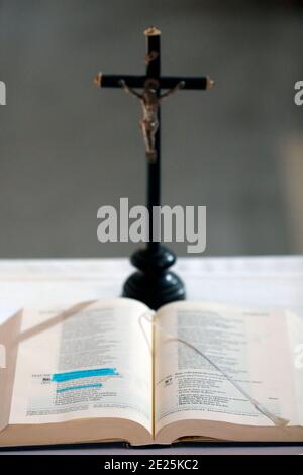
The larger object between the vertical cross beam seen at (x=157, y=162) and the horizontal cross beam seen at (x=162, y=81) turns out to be the vertical cross beam.
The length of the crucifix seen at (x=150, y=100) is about 0.37 m.
